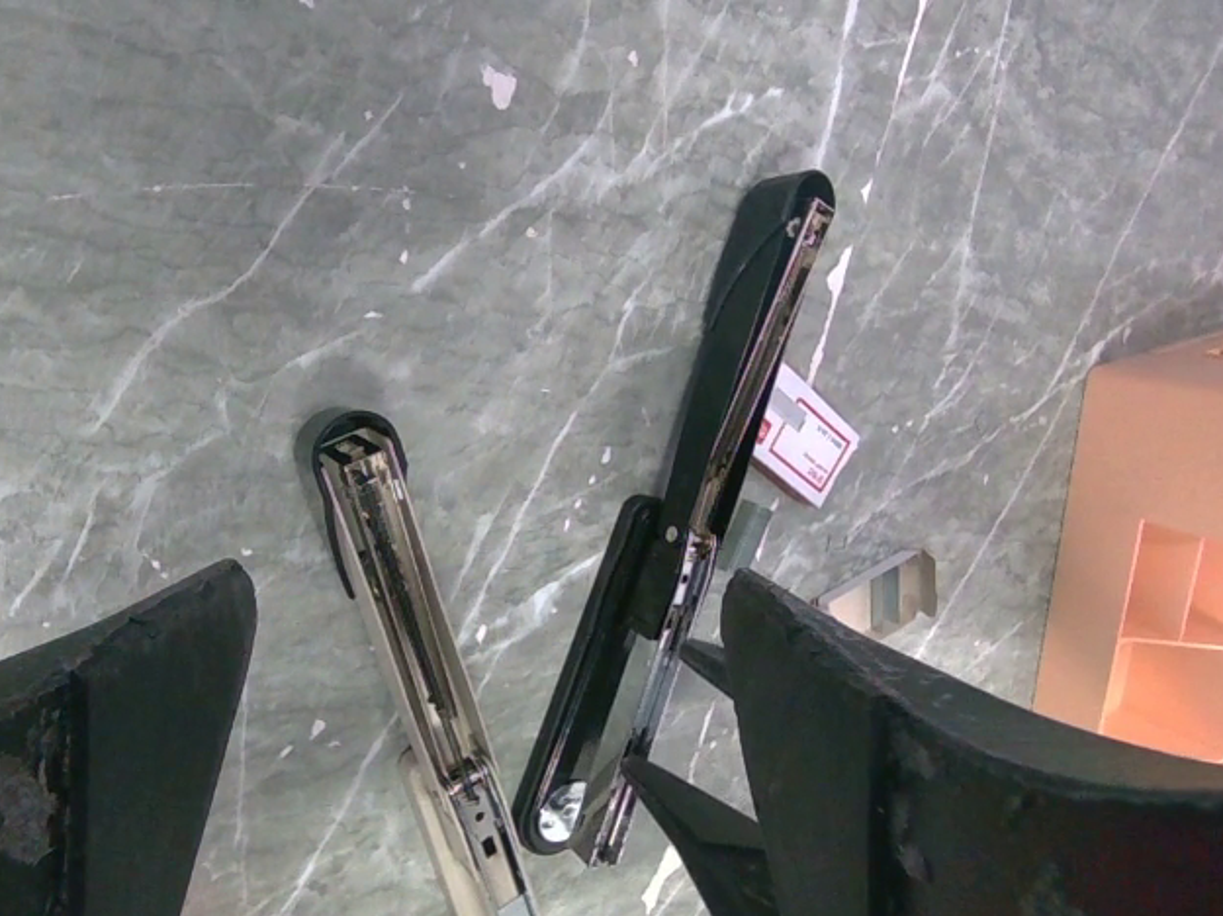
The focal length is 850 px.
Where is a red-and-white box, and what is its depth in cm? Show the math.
Position in the image: (805, 435)
Edge pixels: (773, 481), (823, 399)
Apparent span = sqrt((823 - 773)**2 + (481 - 399)**2) = 96 px
True span ~ 4.1 cm
Distance from the camera = focal length * true span / apparent span = 850 * 4.1 / 96 = 36.3 cm
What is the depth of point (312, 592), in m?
0.280
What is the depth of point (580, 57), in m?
0.277
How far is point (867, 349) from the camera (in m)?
0.387
